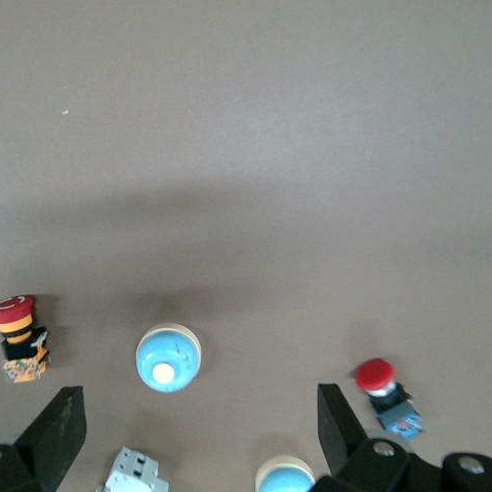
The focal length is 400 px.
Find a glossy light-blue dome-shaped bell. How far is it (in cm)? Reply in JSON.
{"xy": [168, 354], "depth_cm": 36.5}
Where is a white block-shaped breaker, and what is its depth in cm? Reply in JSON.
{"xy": [134, 472], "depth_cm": 40.3}
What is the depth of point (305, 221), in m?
0.376
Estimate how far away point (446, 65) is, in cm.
34.8
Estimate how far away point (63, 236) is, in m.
0.379
